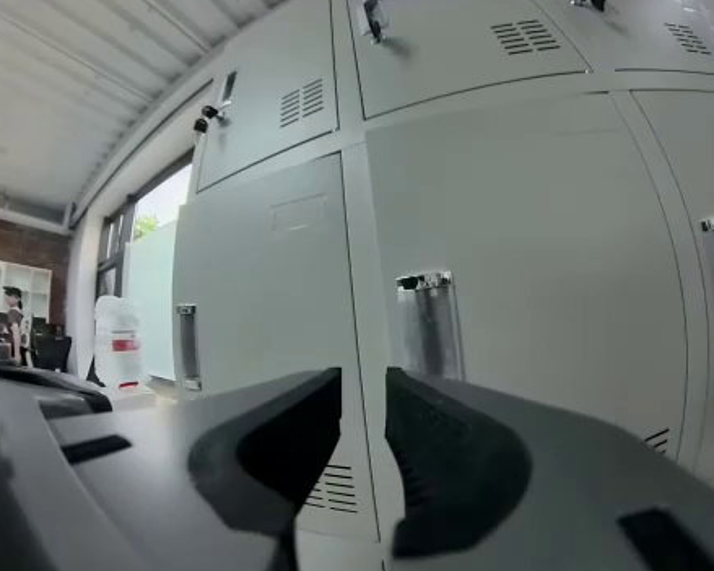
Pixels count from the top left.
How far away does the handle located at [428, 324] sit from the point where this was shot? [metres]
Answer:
roughly 0.191 m
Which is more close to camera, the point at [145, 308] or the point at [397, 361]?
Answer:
the point at [397, 361]
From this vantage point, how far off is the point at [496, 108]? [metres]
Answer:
roughly 0.173 m
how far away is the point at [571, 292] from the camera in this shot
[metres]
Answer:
roughly 0.149 m
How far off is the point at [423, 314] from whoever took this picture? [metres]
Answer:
roughly 0.193 m
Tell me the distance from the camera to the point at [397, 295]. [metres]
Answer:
roughly 0.203 m
